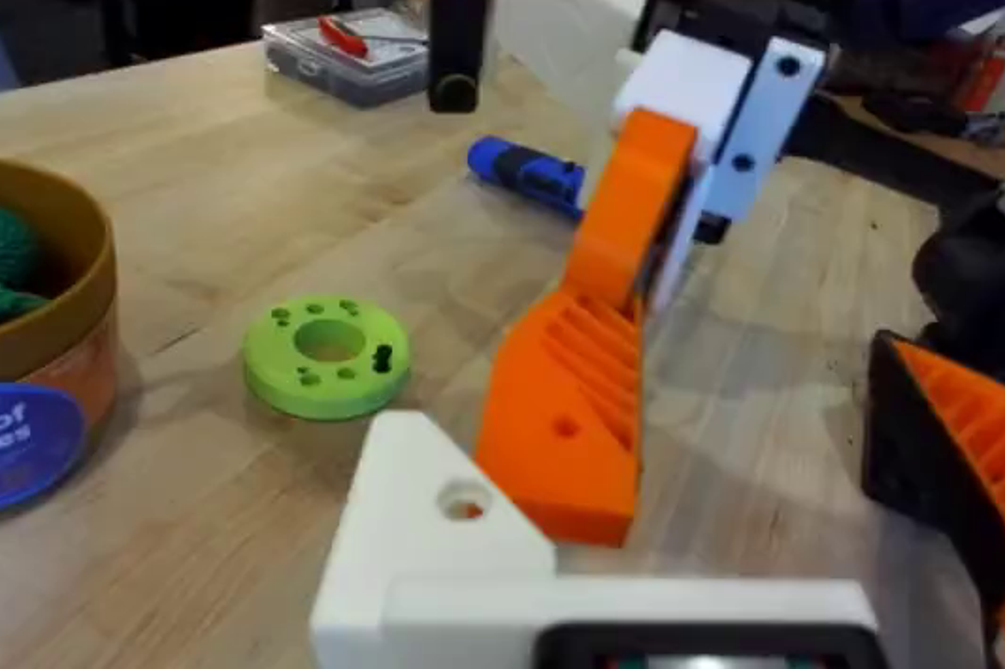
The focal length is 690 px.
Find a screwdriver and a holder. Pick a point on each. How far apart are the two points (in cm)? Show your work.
Screwdriver: pixel (527, 174), depth ≈ 59.5 cm
Holder: pixel (449, 522), depth ≈ 10.5 cm
Gap in the image plane ≈ 17.0 cm
Depth gap = 59.5 - 10.5 = 49.0 cm
Distance = sqrt(gap in the image plane^2 + depth gap^2) = sqrt(17.0^2 + 49.0^2) = 51.9 cm
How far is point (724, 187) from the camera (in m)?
0.264
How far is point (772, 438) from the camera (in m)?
0.440
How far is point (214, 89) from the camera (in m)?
0.639
